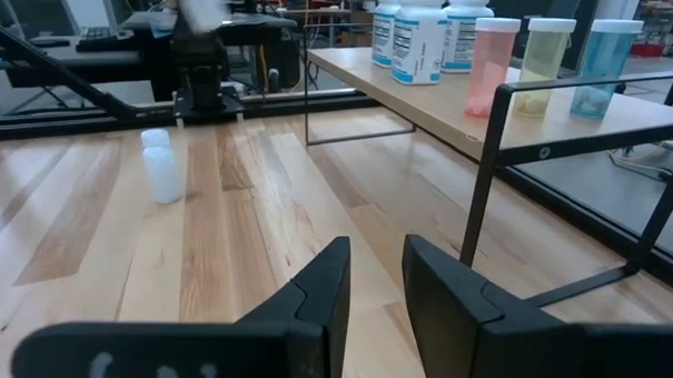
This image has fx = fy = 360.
how far between the surface at column 583, row 297 and the surface at column 490, row 23
Use mm. Leave out the unit.
Answer:
238
Please tell me the depth of the surface at column 535, row 68 as seen from the camera. Use mm. Leave out the unit.
Answer:
243
What distance is the surface at column 564, row 107 from the camera at, in mm? Leave out the unit.
Answer:
274
